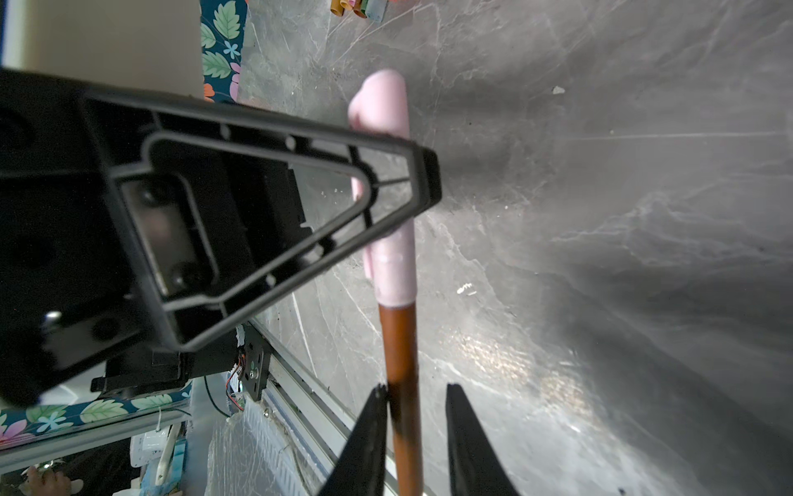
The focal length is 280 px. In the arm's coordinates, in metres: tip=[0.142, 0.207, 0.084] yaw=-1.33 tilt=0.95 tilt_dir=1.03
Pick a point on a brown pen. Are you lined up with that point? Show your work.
Brown pen: pixel (400, 343)
Where the gripper would land if lowered straight down: (411, 398)
Error right in the image: about 0.008 m, after correcting for the viewing angle (in raw pixels, the point is left of the landing spot)
Error up in the image: about 0.020 m
Image right, in the arm's axes = (cos(yaw), sin(yaw)) = (cos(-1.33), sin(-1.33)) = (0.238, -0.971)
Image up, in the arm's axes = (-sin(yaw), cos(yaw)) = (0.971, 0.238)
Move = error right * image right + error up * image up = 0.008 * (0.238, -0.971) + 0.020 * (0.971, 0.238) = (0.021, -0.003) m
Goal = tip + move = (0.142, 0.207) + (0.021, -0.003) = (0.163, 0.204) m
Distance to move = sqrt(0.021^2 + (-0.003)^2) = 0.021 m
Lined up (within 0.02 m)? 0.021 >= 0.02, so no
